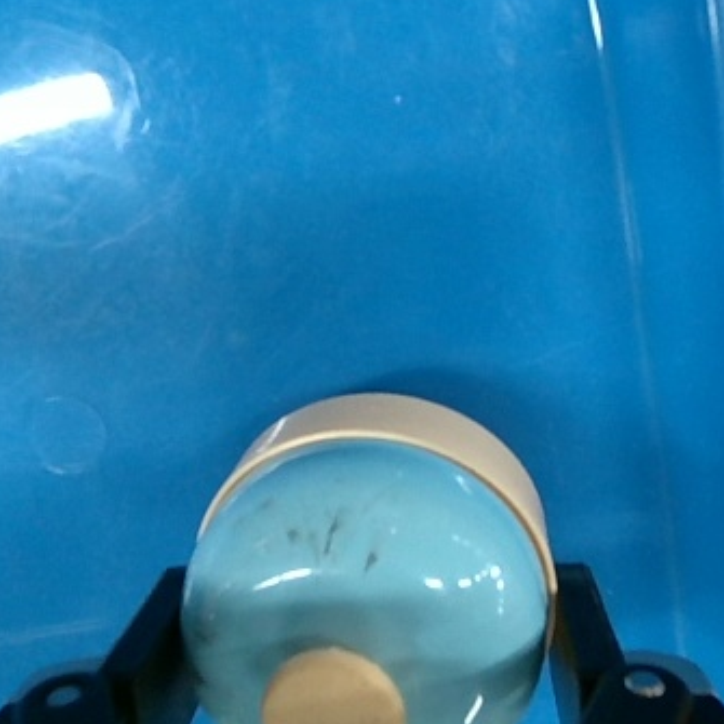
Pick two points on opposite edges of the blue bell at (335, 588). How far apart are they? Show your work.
Actual size ≈ 5.6 cm
Endpoints: (197, 542), (546, 658)
Size in the image = √((546 − 197)² + (658 − 542)²) = 368 px
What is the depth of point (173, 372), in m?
0.160
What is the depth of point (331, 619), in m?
0.116
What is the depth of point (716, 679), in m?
0.158
